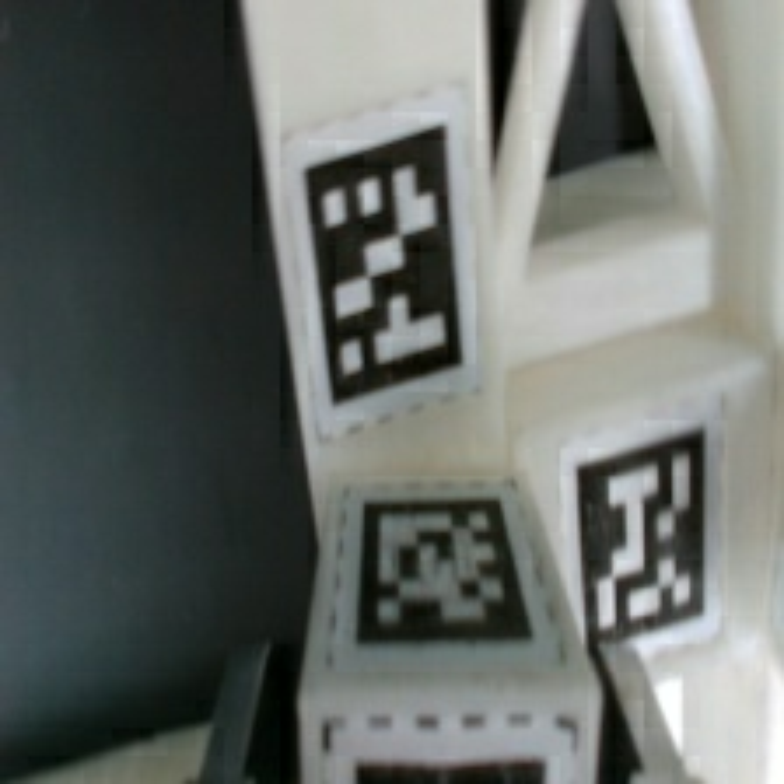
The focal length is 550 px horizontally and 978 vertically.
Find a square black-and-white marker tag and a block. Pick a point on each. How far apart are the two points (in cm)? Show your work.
Square black-and-white marker tag: at (379, 201), depth ~ 7.8 cm
Block: at (446, 642), depth ~ 6.1 cm
Offset in the image plane ~ 3.2 cm
Depth offset = 7.8 - 6.1 = 1.7 cm
Total distance = sqrt(offset in the image plane**2 + depth offset**2) = sqrt(3.2**2 + 1.7**2) = 3.6 cm
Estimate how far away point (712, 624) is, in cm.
9.4
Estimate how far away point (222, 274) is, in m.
0.177
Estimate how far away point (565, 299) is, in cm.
9.1
